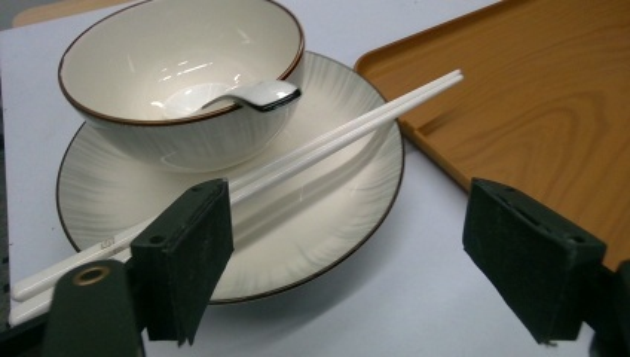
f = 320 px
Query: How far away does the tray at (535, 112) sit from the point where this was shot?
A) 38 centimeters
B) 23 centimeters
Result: B
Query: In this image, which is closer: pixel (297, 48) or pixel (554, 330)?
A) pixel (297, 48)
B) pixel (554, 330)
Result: B
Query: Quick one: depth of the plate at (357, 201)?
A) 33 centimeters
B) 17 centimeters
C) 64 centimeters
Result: B
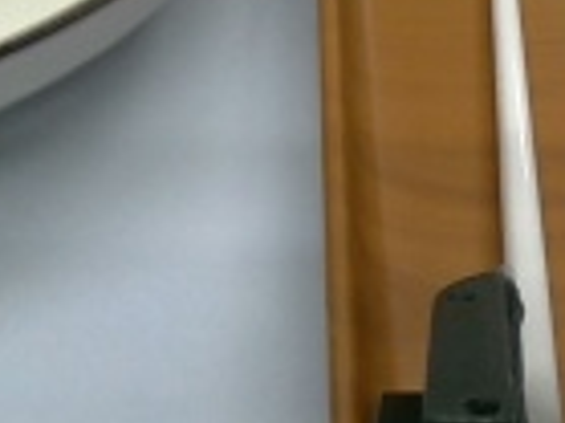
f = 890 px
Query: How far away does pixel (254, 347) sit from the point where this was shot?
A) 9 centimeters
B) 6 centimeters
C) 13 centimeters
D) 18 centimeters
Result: C
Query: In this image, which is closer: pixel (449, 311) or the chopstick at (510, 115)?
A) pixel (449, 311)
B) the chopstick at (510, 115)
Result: A
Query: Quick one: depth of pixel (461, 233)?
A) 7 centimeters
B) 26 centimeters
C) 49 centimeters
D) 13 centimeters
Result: D
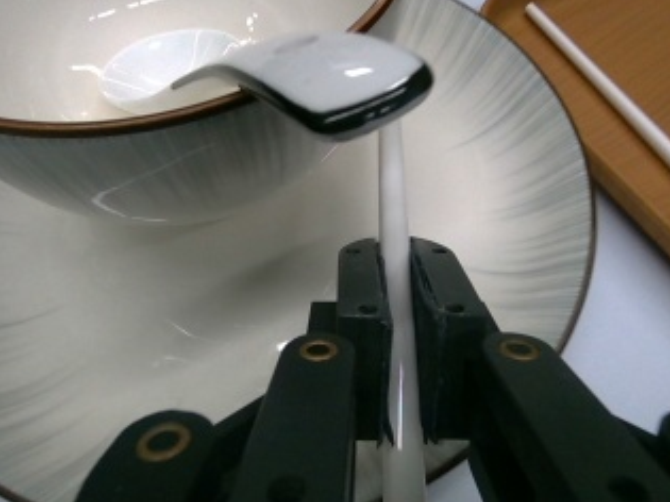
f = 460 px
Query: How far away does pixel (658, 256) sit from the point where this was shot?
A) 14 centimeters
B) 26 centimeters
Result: A
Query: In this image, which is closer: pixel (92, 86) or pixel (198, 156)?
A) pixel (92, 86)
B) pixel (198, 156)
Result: B
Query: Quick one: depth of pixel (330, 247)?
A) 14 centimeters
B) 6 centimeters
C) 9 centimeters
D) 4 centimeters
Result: A
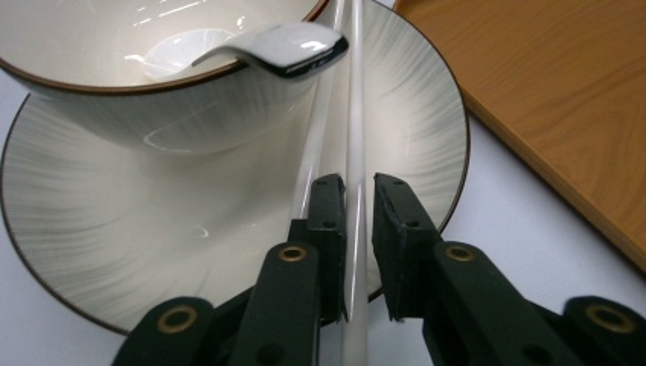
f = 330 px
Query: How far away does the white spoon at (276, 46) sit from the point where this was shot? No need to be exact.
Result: 7 centimeters
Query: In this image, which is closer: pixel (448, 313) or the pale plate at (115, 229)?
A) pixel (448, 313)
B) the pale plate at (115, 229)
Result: A
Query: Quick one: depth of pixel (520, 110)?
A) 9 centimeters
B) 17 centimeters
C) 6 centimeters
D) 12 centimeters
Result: B
